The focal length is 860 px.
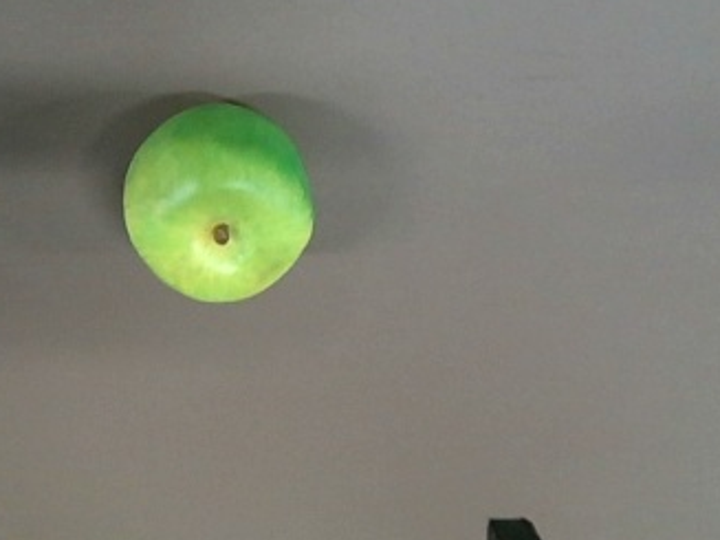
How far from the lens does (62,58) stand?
361 millimetres

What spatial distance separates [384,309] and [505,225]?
0.247 ft

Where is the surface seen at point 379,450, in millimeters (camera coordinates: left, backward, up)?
(-10, -497, -103)

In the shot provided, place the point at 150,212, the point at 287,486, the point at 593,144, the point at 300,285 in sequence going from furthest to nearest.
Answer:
the point at 287,486, the point at 300,285, the point at 593,144, the point at 150,212

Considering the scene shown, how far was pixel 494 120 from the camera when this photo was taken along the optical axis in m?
0.395

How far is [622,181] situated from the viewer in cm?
41.8

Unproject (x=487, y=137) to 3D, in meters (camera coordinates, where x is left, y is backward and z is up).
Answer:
(-0.059, -0.400, 0.062)

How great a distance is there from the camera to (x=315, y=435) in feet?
1.599

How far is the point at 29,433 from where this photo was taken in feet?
1.543

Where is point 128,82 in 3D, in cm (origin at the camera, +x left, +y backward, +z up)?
(10.3, -36.9, 8.4)

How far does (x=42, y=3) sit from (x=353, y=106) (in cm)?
14.2

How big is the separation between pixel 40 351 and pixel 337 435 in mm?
170

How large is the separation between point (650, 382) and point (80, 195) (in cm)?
32.2

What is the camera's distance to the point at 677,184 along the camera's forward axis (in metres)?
0.422

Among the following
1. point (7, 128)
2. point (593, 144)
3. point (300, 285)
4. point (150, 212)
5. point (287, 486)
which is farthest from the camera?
point (287, 486)

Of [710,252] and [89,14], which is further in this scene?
[710,252]

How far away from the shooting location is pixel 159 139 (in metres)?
0.344

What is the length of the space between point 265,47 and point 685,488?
36.8 cm

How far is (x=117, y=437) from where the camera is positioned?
0.477 metres

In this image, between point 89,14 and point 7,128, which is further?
point 7,128

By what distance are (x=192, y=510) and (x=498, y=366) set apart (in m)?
0.201

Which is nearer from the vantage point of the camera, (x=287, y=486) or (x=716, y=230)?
(x=716, y=230)

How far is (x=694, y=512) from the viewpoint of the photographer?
0.545 metres
